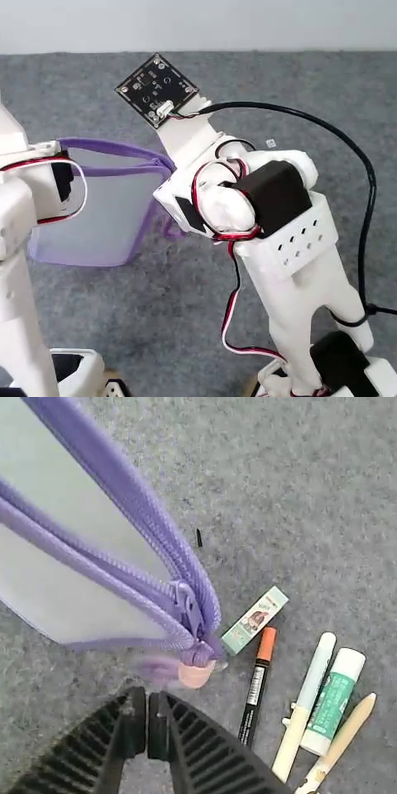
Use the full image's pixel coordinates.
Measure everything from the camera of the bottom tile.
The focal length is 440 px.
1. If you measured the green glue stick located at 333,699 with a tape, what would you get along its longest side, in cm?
Around 8.3 cm.
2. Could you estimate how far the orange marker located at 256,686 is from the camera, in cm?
Around 32.9 cm.
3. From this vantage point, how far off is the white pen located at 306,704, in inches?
Around 12.9 in.
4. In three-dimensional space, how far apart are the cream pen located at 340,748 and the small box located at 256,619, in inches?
Around 4.4 in.
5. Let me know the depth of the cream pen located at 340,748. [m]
Around 0.326 m.
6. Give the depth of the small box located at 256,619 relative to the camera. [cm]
Around 33.9 cm.
